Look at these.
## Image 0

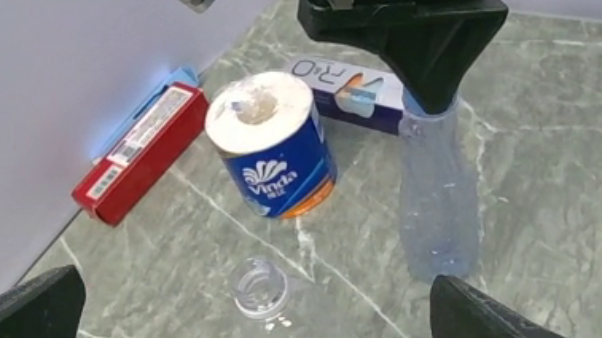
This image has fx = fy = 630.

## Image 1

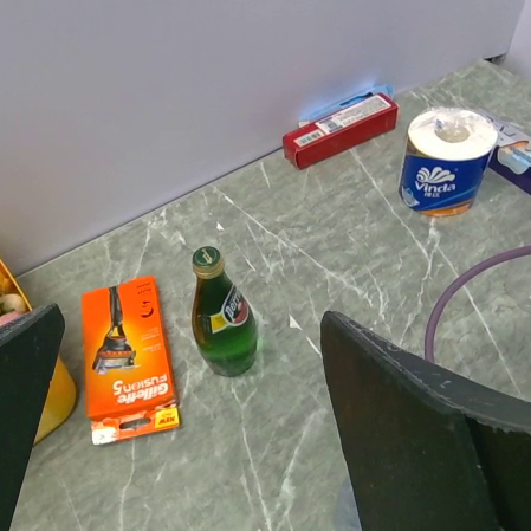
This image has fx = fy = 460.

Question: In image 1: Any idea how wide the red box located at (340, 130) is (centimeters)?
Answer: Somewhere near 6.2cm.

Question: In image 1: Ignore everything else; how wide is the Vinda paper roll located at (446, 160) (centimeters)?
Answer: 9.8cm wide.

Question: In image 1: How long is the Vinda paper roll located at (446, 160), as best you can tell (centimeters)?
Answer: 14.2cm or so.

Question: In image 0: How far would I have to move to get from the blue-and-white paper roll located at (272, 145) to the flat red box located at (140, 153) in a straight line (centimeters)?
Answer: Best guess: 20.4cm.

